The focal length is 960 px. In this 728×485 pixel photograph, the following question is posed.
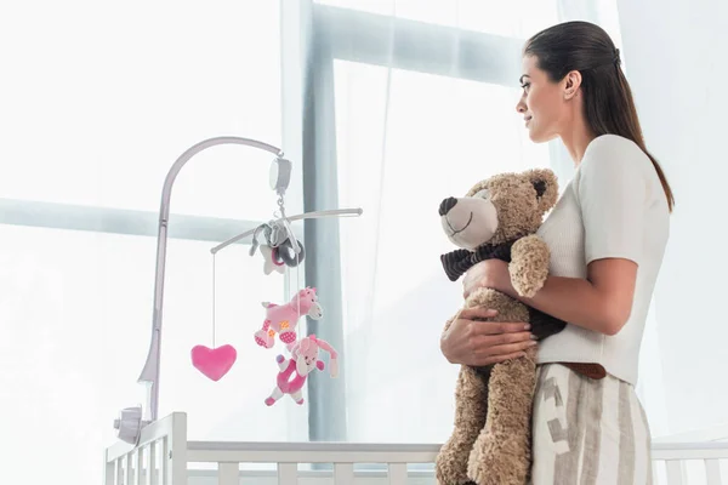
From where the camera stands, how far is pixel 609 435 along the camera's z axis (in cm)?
119

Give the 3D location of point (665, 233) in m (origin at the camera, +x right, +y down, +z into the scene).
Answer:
(0.41, -0.01, 1.29)

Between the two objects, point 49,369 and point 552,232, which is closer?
point 552,232

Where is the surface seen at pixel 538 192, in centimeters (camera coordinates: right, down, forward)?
(24, -7, 132)

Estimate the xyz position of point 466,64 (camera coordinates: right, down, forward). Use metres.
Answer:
(0.26, -0.45, 2.41)

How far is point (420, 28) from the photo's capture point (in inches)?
93.7

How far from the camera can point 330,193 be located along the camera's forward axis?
7.09 ft

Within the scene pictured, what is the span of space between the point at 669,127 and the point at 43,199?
148 centimetres

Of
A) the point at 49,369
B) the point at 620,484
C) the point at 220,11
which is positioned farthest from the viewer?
the point at 220,11

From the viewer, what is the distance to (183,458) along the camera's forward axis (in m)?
1.23

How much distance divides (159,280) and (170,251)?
19.1 inches

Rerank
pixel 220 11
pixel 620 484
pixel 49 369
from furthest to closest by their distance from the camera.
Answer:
pixel 220 11, pixel 49 369, pixel 620 484

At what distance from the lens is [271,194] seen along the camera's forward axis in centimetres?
212

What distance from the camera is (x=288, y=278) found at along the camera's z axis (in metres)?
2.06

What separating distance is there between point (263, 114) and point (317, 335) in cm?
51

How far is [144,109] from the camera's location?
2.05m

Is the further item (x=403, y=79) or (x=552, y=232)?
(x=403, y=79)

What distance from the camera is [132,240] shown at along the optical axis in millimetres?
1978

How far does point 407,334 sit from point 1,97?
100 centimetres

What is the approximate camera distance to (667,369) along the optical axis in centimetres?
231

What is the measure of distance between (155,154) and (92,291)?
33 cm

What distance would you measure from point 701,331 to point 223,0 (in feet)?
4.40

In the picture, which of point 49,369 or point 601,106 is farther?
point 49,369
